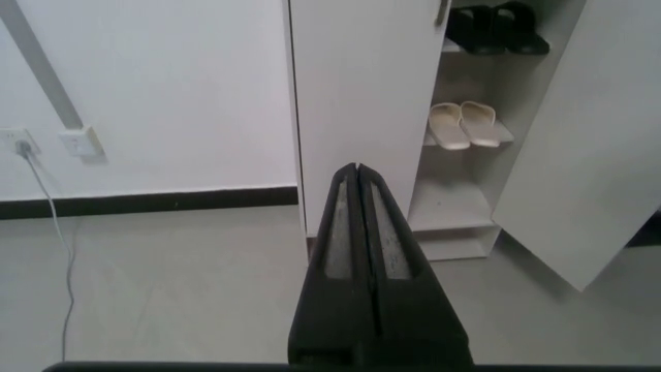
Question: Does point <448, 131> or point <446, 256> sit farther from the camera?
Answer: point <446, 256>

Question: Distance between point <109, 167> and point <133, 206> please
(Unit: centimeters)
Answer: 15.8

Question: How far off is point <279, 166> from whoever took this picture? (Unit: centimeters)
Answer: 113.8

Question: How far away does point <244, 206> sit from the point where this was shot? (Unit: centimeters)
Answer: 121.2

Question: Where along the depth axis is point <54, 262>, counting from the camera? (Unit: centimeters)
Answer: 105.1

